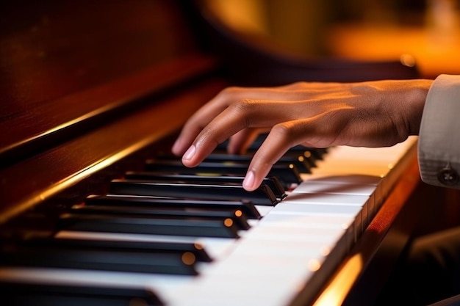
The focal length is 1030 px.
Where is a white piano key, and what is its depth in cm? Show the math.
Location: (318, 208)
Endpoints: (274, 208), (360, 210)
Apparent span = sqrt((360 - 274)^2 + (210 - 208)^2) = 86 px
Actual span: about 4.5 cm
Distance = focal length * actual span / apparent span = 1030 * 4.5 / 86 = 53.9 cm
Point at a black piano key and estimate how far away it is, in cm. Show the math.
Location: (112, 245)
Endpoints: (7, 239), (206, 251)
Apparent span = sqrt((206 - 7)^2 + (251 - 239)^2) = 199 px
Actual span: about 9.3 cm
Distance = focal length * actual span / apparent span = 1030 * 9.3 / 199 = 48.1 cm
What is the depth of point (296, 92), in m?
0.61
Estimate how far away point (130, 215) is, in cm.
51.5
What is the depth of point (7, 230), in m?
0.48
